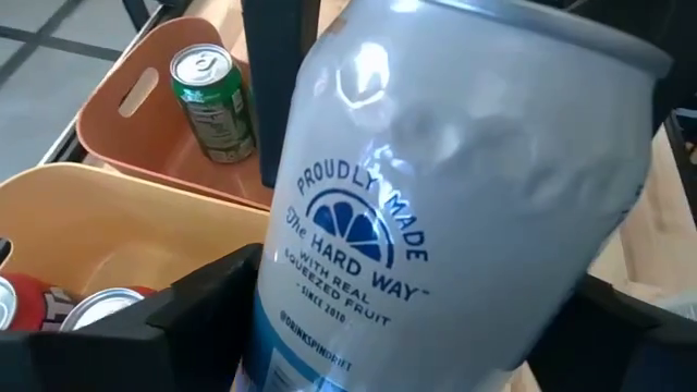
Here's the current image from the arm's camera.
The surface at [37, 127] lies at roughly 144.9 cm from the camera.
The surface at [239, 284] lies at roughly 8.5 cm from the camera.
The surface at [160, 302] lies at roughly 6.7 cm from the camera.
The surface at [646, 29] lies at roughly 6.7 cm from the camera.
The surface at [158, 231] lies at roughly 31.6 cm from the camera.
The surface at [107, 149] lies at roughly 30.4 cm from the camera.
